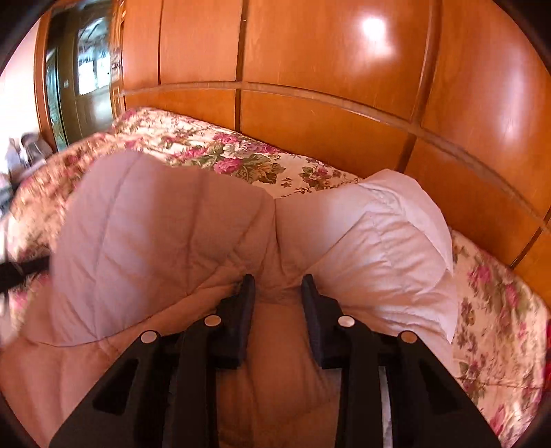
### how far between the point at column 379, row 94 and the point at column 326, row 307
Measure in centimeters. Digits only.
37.4

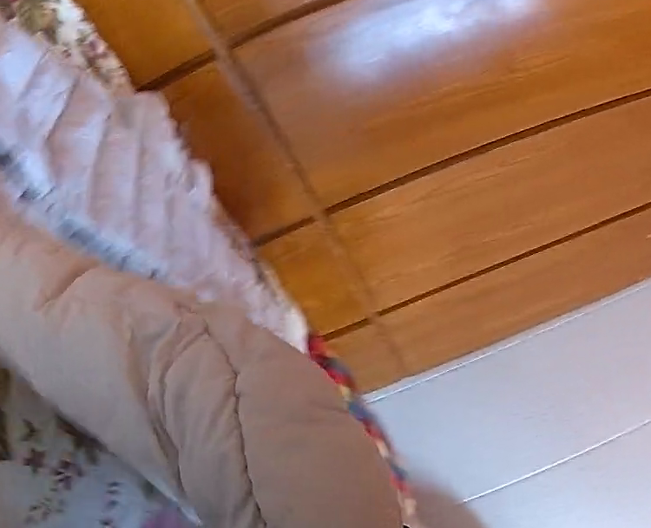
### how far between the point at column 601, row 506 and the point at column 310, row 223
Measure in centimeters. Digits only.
108.1

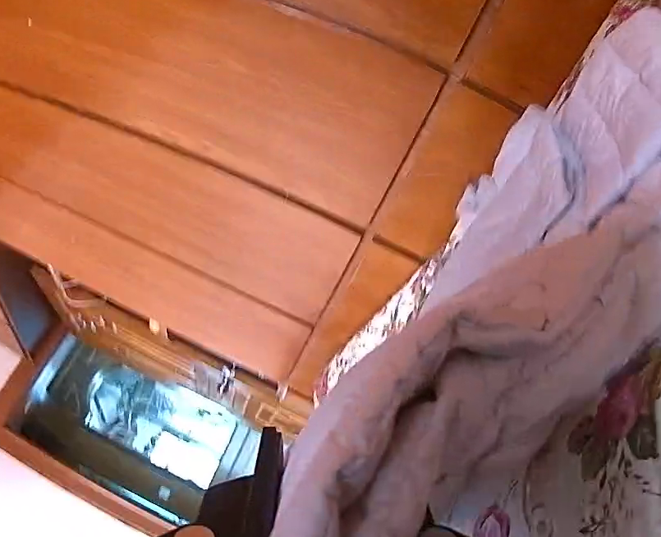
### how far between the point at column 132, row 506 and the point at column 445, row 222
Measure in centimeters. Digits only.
248.7

